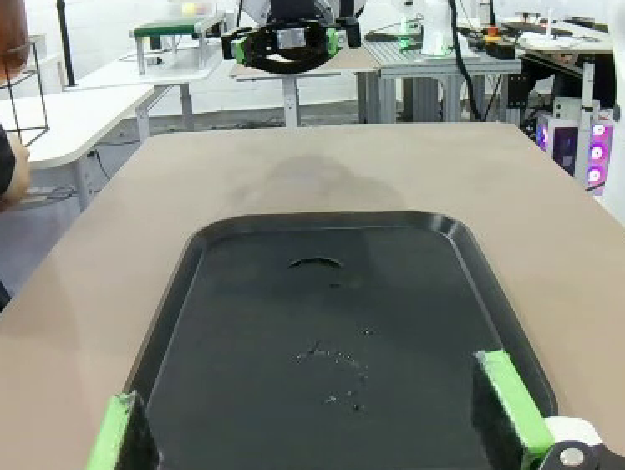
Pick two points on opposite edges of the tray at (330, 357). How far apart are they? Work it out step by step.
True size ≈ 26.9 cm
Edge pixels: (138, 353), (531, 345)
Size in the image = √((531 - 138)² + (353 - 345)²) = 393 px
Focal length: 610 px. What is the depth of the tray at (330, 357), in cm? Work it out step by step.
Depth = focal length · true size / size in the image = 610 · 26.9 / 393 = 41.8 cm
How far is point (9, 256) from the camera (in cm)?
262.8
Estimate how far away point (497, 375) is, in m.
0.12
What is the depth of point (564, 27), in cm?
247.2
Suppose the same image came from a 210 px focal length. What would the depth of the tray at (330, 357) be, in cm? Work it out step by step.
Depth = focal length · true size / size in the image = 210 · 26.9 / 393 = 14.4 cm
